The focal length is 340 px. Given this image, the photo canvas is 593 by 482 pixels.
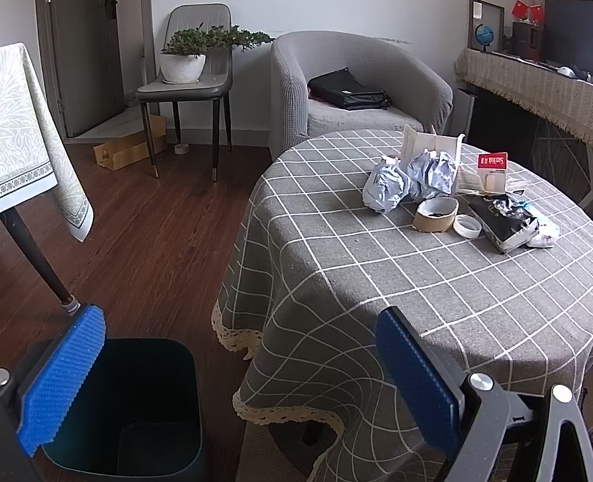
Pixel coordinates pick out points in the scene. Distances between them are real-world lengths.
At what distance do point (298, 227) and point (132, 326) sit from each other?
0.696 metres

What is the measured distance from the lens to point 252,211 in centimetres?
36.0

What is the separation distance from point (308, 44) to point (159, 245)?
1144 millimetres

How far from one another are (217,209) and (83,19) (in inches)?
78.17

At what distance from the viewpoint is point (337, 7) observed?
1438 millimetres

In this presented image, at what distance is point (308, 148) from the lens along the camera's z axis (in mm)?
476

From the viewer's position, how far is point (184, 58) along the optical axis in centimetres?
129.1

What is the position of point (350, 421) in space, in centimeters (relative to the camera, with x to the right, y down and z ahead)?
(6.7, 20.2, 34.3)

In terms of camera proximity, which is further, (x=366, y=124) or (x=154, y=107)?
(x=154, y=107)

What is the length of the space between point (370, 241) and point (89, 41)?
2724mm

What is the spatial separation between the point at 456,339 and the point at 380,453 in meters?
0.141

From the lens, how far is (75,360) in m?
0.082

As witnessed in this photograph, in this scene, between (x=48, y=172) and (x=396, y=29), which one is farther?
(x=396, y=29)

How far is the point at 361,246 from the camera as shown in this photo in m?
0.295

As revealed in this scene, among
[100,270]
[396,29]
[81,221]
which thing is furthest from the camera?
[396,29]

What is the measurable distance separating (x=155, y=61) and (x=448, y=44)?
1653 millimetres

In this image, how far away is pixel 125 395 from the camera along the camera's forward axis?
52.8 centimetres

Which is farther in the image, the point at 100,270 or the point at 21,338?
the point at 100,270

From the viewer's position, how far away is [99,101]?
2.236m

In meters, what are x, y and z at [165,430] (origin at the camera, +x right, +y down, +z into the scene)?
(-0.248, 0.397, 0.588)

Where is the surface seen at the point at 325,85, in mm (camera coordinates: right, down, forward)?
(147, -684, 1413)

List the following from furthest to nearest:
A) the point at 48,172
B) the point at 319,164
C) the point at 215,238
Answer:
the point at 215,238, the point at 48,172, the point at 319,164

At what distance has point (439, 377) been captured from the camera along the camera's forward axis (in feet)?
0.260
